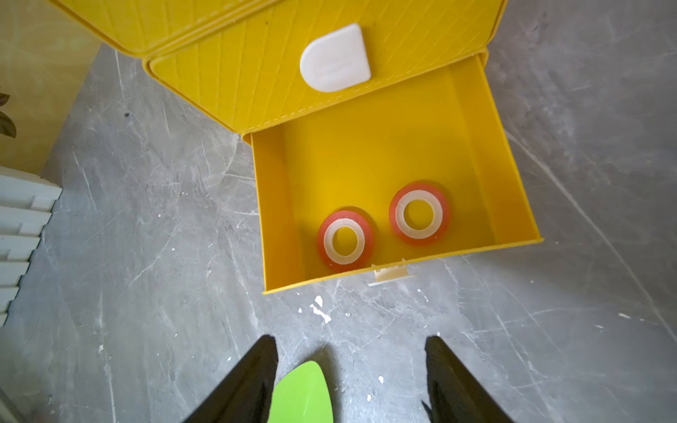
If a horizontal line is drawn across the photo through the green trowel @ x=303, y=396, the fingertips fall above it.
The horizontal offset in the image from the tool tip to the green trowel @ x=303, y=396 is 3.6 cm to the left.
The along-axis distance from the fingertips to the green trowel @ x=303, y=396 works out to 5.2 cm.
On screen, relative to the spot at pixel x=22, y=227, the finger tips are lower.
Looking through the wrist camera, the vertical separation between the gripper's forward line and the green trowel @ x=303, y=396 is 13.1 cm down.
